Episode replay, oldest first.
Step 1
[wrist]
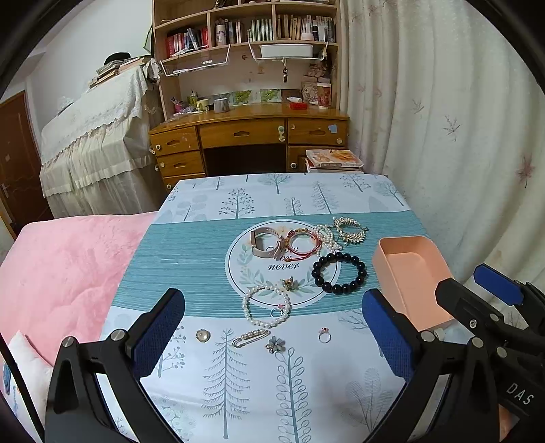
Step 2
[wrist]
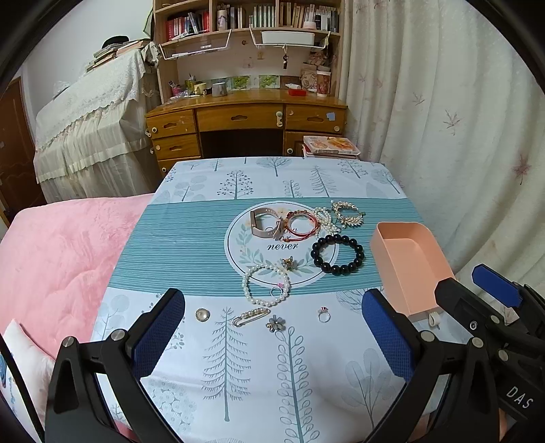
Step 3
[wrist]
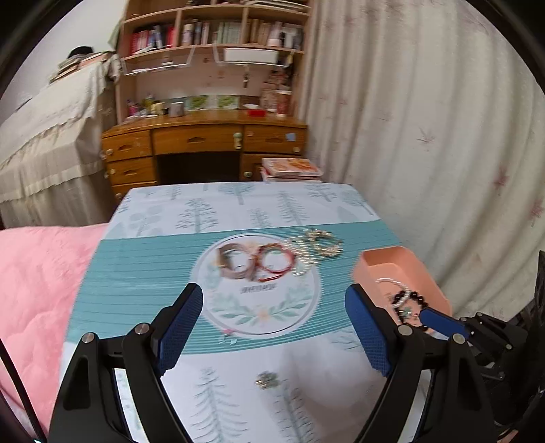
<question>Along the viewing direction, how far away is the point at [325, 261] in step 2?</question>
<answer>Roughly 337 millimetres</answer>
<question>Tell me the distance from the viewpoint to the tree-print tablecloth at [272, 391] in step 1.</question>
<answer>Roughly 205 millimetres</answer>
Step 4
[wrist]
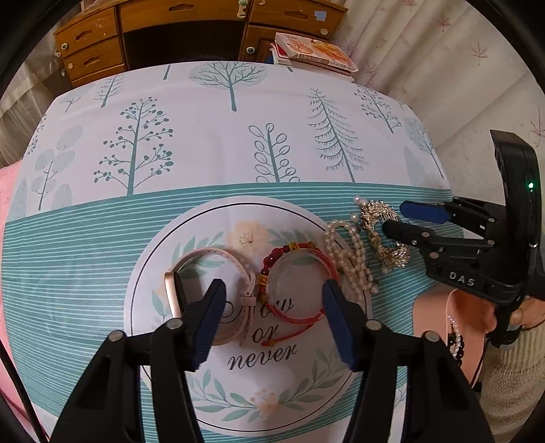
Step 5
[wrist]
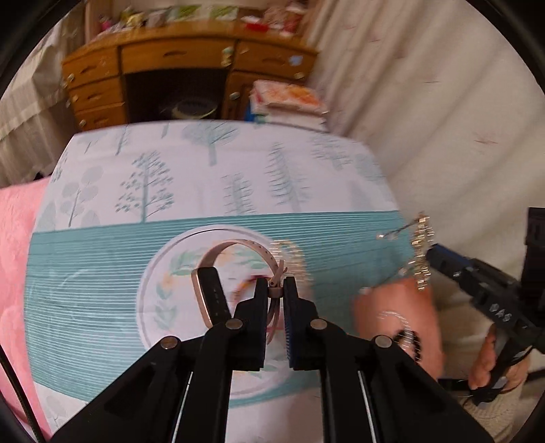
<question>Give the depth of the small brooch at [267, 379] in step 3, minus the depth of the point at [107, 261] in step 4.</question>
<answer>76 millimetres</answer>
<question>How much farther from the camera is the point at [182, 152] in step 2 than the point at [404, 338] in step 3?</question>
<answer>1083 millimetres</answer>
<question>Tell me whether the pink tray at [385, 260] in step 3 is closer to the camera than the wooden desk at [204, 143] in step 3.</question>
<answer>Yes</answer>
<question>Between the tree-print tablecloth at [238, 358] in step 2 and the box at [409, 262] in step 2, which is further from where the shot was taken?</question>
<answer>The box</answer>
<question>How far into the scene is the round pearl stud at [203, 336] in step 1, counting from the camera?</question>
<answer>Roughly 264 millimetres</answer>
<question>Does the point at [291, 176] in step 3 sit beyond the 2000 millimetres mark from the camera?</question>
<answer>No</answer>
